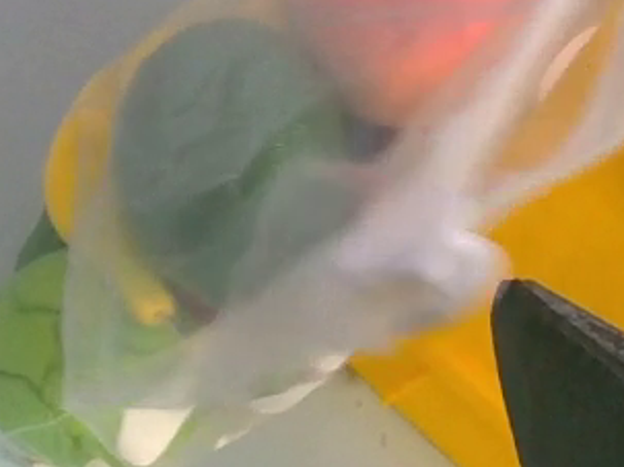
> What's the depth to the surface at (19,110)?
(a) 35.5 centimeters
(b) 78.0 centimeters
(a) 35.5 centimeters
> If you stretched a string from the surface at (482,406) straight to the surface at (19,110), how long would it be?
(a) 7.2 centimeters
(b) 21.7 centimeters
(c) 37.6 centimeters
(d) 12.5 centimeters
(b) 21.7 centimeters
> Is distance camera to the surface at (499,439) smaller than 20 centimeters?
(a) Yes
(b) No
(b) No
